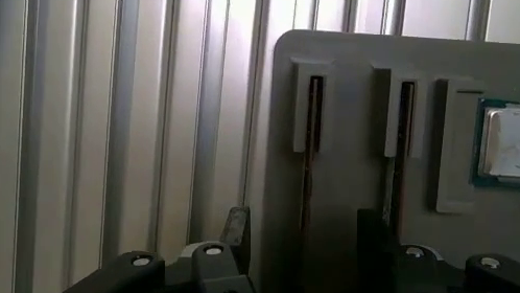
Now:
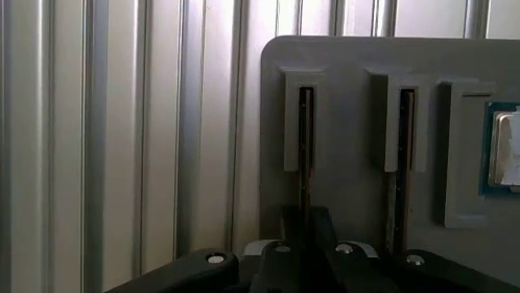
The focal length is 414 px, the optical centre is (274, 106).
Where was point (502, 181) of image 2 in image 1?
[491, 171]
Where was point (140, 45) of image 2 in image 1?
[167, 35]
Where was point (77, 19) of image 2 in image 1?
[110, 9]
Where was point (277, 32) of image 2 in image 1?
[292, 29]
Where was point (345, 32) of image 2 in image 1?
[355, 31]
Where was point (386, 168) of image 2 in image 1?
[386, 153]
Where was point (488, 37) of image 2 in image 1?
[485, 40]
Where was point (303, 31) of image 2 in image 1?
[317, 29]
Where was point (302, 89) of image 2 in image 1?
[312, 78]
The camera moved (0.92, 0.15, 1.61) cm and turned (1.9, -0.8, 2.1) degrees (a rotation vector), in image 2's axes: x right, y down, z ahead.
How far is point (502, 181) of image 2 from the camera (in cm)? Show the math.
Same point in image 1: (491, 171)
Lens distortion: small
Without the rotation = (491, 171) rotated by (-1.9, 0.8, -2.1) degrees = (502, 177)
Shift in y = 177 − 181 = -4 px, too small to triangulate
Estimated depth ≈ 15.9 cm
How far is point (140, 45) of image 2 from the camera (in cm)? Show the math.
Same point in image 1: (167, 35)
Lens distortion: small
Without the rotation = (167, 35) rotated by (-1.9, 0.8, -2.1) degrees = (171, 53)
Shift in x = 171 − 140 = 31 px
Pixels from centre = 171 − 274 = -103 px
Depth = (focal length × move right − pixels from centre × move ahead) / shift = (414 × 0.92 − (-103) × 1.61) / 31 = (380.88 − (-165.83)) / 31 = 546.71 / 31 = 17.6 cm
